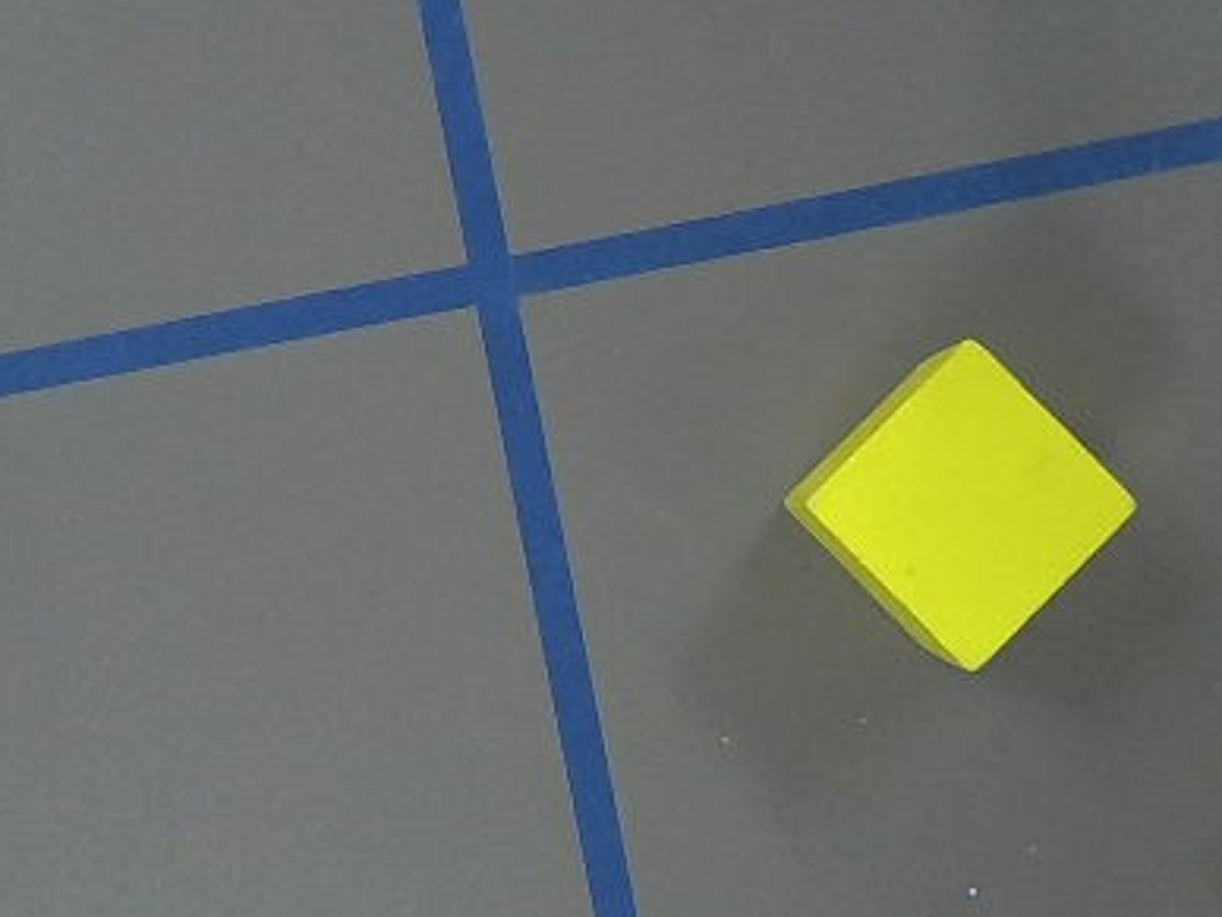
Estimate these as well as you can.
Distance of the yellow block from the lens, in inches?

11.7 inches

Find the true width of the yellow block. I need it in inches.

2.0 inches

